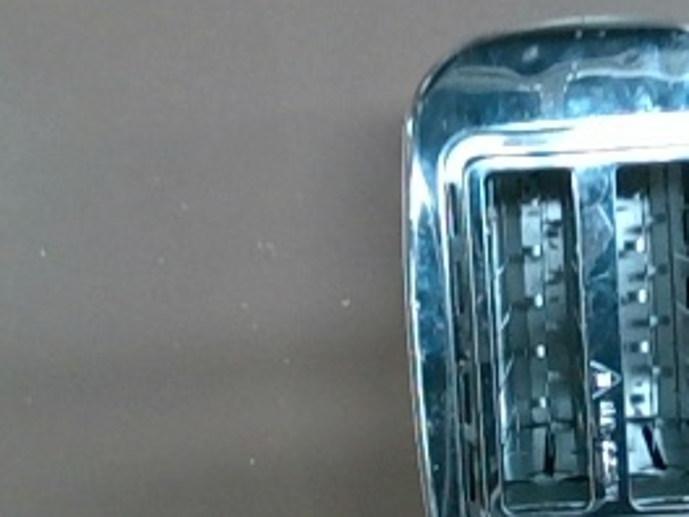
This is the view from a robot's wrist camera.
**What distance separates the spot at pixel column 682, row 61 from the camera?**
381 millimeters.

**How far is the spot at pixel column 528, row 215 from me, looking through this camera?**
419 millimeters.

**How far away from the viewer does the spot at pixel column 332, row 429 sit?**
608 millimeters.

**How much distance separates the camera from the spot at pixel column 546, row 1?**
569 millimeters.

